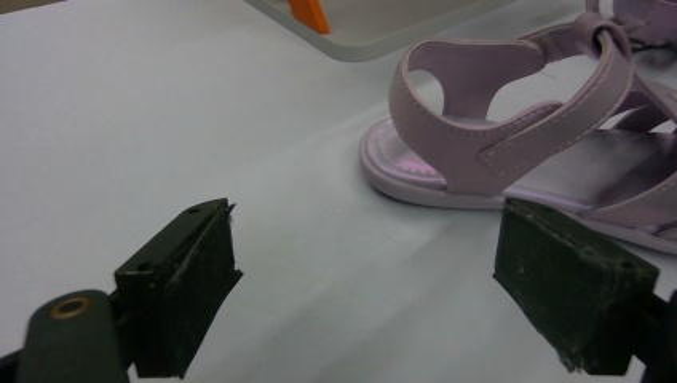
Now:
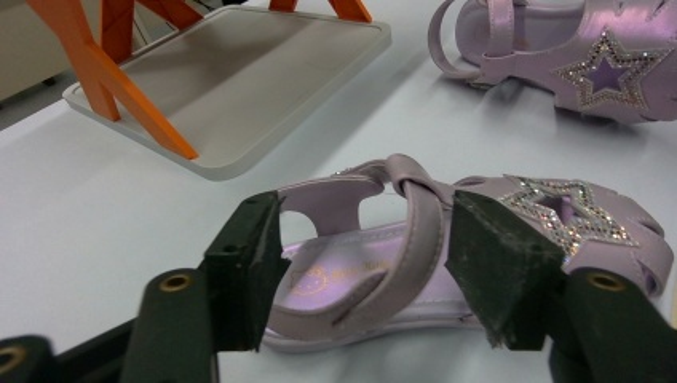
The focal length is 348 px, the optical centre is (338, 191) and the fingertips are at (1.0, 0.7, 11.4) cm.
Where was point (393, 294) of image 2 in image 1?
[542, 138]
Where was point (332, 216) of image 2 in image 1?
[465, 98]
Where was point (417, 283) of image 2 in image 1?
[564, 140]
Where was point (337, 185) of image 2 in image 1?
[498, 52]
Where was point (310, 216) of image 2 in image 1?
[444, 88]
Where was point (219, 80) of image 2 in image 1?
out of view
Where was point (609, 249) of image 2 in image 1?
out of view
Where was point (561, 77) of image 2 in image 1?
out of view
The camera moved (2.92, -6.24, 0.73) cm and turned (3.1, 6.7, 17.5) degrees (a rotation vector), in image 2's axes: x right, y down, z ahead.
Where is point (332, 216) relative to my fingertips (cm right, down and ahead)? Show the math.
Match in image 1: (465, 98)
Lens distortion: small
With the camera's turn undone = (465, 98) rotated by (-3.1, -6.7, -17.5) degrees = (391, 94)
Shift in y = 94 - 216 = -122 px
Pixels from centre = 94 - 191 = -97 px
Depth = (focal length * move down - pixels from centre * move ahead) / shift = (348 * (-6.24) - (-97) * 0.73) / (-122) = (-2171.52 - (-70.81)) / (-122) = -2100.71 / (-122) = 17.2 cm
Right of the camera = (x - centre x) * depth / focal length = (332 - 338) * 17.2 / 348 = -0.3 cm
Down from the camera = (y - centre y) * depth / focal length = (216 - 191) * 17.2 / 348 = 1.2 cm
Offset = (right, down, depth) - fingertips = (-0.3, 1.2, 17.2) - (1.0, 0.7, 11.4) = (-1.3, 0.5, 5.8) cm
Would the fingertips close on that exact spot? no
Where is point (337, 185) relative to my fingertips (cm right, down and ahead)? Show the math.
Match in image 1: (498, 52)
Lens distortion: small
With the camera's turn undone = (498, 52) rotated by (-3.1, -6.7, -17.5) degrees = (406, 45)
Shift in y = 45 - 185 = -140 px
Pixels from centre = 45 - 191 = -146 px
Depth = (focal length * move down - pixels from centre * move ahead) / shift = (348 * (-6.24) - (-146) * 0.73) / (-140) = (-2171.52 - (-106.58)) / (-140) = -2064.94 / (-140) = 14.7 cm
Right of the camera = (x - centre x) * depth / focal length = (337 - 338) * 14.7 / 348 = 0.0 cm
Down from the camera = (y - centre y) * depth / focal length = (185 - 191) * 14.7 / 348 = -0.3 cm
Offset = (right, down, depth) - fingertips = (0.0, -0.3, 14.7) - (1.0, 0.7, 11.4) = (-1.0, -1.0, 3.3) cm
Would the fingertips close on that exact spot? no
